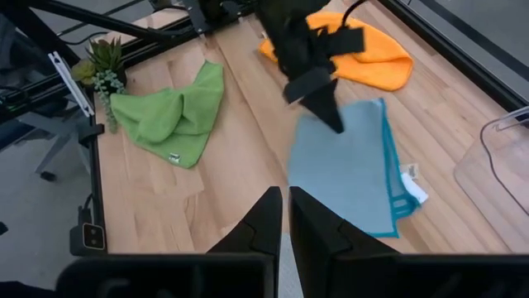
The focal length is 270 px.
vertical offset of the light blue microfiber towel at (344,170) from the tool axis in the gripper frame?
down 0.13 metres
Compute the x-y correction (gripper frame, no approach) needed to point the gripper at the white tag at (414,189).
right 0.23 metres, down 0.15 metres
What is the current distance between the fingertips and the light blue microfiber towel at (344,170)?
0.37 metres
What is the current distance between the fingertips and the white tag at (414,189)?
0.38 metres
